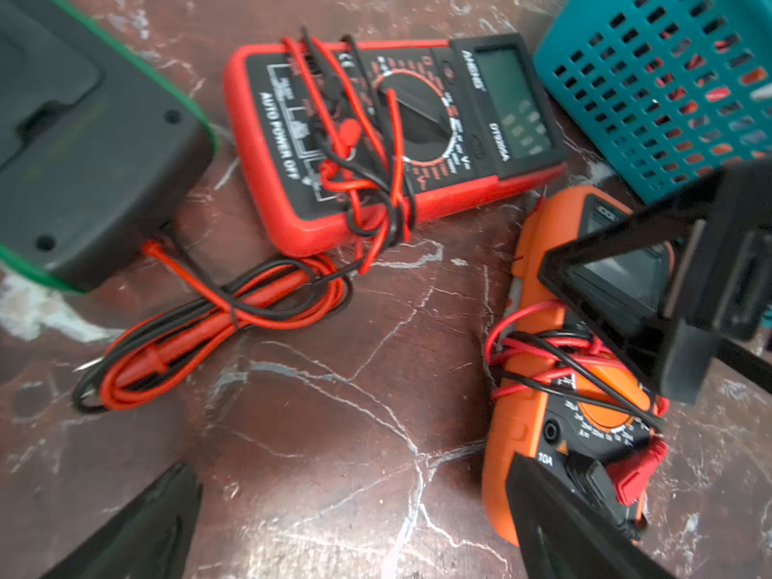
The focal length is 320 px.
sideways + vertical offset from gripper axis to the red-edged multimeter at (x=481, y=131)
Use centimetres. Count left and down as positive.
[-6.9, -8.0]

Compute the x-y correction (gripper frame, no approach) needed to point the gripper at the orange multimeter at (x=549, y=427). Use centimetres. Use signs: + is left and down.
[-8.8, 3.0]

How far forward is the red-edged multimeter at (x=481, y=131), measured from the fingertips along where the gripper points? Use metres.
0.129

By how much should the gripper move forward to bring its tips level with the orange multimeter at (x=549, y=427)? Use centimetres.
4.1

